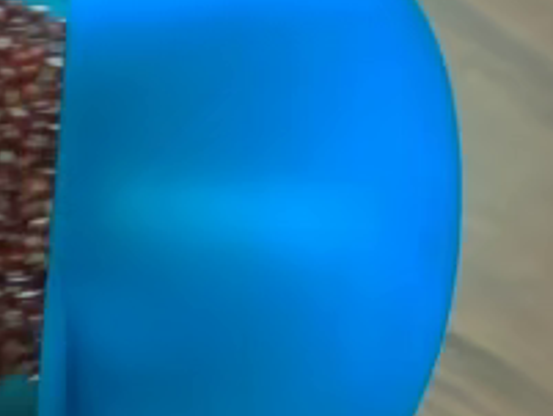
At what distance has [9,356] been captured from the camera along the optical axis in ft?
0.896

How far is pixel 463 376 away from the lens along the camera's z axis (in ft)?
1.174

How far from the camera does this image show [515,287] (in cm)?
36.3

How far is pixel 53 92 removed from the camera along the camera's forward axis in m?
0.281

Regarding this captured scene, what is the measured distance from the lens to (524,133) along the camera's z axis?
0.366 m

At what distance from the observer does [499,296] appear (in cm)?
36.2

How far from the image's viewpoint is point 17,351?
0.274m

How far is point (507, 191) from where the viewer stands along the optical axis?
0.364 meters
